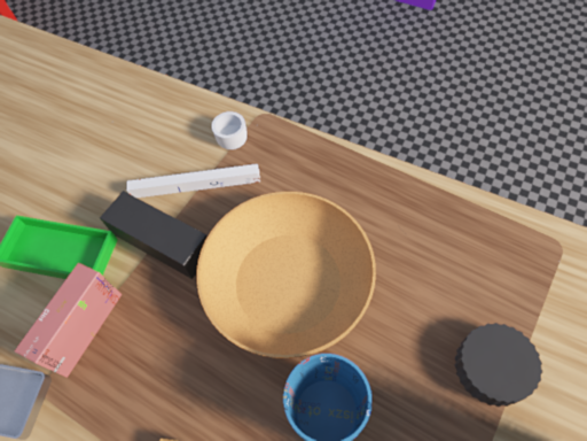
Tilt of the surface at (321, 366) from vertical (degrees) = 3
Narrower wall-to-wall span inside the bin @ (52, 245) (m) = 0.041
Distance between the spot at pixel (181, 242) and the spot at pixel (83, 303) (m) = 0.088
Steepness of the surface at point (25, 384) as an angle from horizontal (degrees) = 0
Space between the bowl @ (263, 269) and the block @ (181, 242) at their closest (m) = 0.006
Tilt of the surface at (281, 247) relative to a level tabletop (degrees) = 0
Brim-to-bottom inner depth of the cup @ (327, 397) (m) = 0.061
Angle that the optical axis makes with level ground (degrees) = 61
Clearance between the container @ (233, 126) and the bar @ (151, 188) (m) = 0.032
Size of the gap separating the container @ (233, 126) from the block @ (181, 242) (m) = 0.097
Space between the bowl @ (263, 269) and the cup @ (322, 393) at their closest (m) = 0.009
